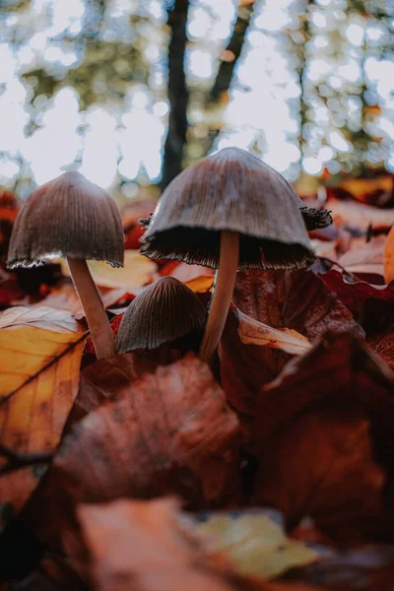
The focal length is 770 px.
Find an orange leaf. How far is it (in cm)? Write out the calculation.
Pixel: (153, 436)
Edge pixels: (56, 458), (235, 421)
Size in pixels = sqrt((235 - 56)**2 + (458 - 421)**2) = 183 px
Physical size ~ 3.6 cm
Distance from the camera = focal length * physical size / size in pixels = 770 * 3.6 / 183 = 15.1 cm
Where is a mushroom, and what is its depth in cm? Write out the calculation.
Pixel: (231, 225)
Edge pixels: (153, 258), (298, 197)
Size in pixels = sqrt((298 - 153)**2 + (258 - 197)**2) = 157 px
Physical size ~ 3.5 cm
Distance from the camera = focal length * physical size / size in pixels = 770 * 3.5 / 157 = 17.2 cm
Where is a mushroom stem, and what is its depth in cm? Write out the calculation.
Pixel: (221, 294)
Edge pixels: (207, 361), (233, 231)
Size in pixels = sqrt((233 - 207)**2 + (361 - 231)**2) = 133 px
Physical size ~ 3.2 cm
Distance from the camera = focal length * physical size / size in pixels = 770 * 3.2 / 133 = 18.5 cm
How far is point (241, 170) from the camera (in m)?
0.169
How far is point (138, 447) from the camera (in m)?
0.148
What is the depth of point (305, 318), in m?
0.223
